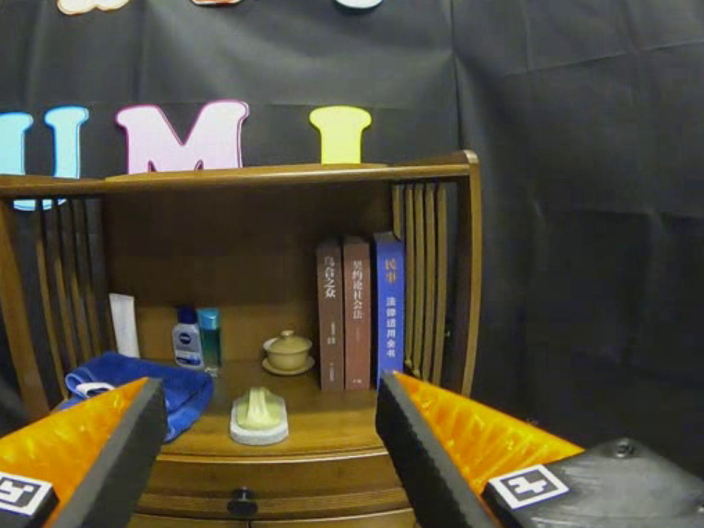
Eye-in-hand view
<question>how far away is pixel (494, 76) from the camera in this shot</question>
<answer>About 111.6 cm from the camera.</answer>
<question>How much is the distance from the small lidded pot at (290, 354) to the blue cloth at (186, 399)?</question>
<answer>I'd say 21.2 cm.</answer>
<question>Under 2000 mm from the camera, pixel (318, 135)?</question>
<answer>yes</answer>
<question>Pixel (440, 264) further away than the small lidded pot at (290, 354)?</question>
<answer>no</answer>
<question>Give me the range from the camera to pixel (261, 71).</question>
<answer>108.3 cm.</answer>
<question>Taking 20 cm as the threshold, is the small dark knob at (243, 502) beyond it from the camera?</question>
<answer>yes</answer>
